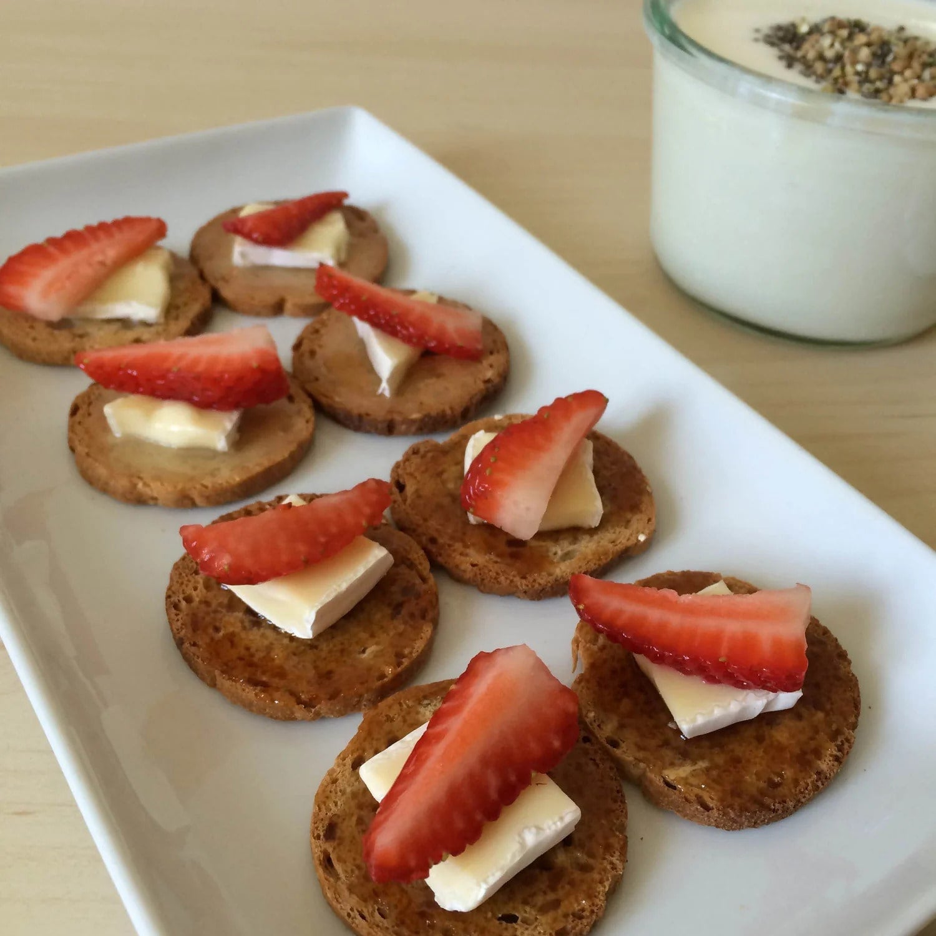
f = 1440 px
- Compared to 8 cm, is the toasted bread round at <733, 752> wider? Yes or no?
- no
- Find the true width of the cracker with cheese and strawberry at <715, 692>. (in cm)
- I'd say 5.3 cm.
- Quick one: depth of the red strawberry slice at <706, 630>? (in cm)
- Estimated at 23.7 cm.
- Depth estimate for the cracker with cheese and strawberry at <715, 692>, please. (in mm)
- I'd say 238 mm.
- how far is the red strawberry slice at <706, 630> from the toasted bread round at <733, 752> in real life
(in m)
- 0.021 m or so.
